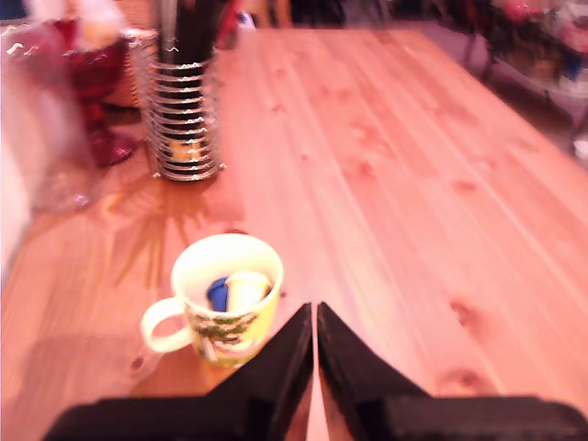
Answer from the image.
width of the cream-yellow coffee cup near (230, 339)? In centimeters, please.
8 centimeters
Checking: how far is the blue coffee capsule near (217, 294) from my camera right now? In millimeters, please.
347 millimeters
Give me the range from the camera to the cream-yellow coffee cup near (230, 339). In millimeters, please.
307 millimeters
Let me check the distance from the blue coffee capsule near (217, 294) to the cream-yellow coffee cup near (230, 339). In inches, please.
2 inches
